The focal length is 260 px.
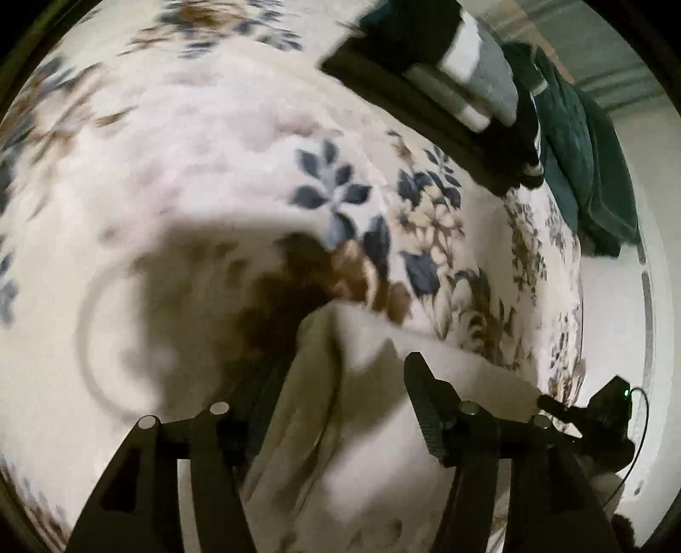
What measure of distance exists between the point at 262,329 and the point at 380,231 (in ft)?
0.379

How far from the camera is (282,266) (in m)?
0.160

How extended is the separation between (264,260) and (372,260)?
0.260ft

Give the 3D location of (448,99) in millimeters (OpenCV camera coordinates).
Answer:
(113, -200, 207)

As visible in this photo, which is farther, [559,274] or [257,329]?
[559,274]

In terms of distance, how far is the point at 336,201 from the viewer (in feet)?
0.607

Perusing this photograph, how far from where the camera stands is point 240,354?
0.141m

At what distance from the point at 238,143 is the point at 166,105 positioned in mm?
75

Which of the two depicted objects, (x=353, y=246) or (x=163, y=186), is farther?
(x=353, y=246)

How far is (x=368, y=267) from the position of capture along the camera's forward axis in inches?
7.50

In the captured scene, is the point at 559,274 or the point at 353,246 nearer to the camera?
the point at 353,246

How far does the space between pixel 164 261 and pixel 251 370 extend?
82 mm

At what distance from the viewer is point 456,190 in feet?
0.860

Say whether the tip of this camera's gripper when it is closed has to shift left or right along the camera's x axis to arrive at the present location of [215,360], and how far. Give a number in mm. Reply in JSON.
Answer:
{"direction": "left", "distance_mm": 72}

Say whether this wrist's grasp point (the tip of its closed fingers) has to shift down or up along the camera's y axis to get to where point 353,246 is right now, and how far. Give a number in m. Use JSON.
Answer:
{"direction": "up", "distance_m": 0.065}

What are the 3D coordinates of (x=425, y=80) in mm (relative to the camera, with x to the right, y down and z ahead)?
(85, -212, 194)

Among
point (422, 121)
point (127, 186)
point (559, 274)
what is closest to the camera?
point (127, 186)

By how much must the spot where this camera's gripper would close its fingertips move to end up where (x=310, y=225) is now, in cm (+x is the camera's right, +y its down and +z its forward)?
(-2.1, -7.7, 4.3)

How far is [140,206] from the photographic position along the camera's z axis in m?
0.119

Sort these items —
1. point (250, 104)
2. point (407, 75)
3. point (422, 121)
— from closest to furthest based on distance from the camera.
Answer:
point (250, 104)
point (407, 75)
point (422, 121)

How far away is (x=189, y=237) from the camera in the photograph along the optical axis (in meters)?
0.134

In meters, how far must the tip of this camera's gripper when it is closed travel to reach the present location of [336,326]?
0.023

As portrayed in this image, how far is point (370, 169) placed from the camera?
0.673 ft

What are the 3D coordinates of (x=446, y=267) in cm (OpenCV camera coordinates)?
(9.9, -2.0, 23.4)

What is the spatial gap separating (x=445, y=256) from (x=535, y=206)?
1.263ft

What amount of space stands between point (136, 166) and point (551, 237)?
2.317 ft

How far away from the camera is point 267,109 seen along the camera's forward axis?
168 millimetres
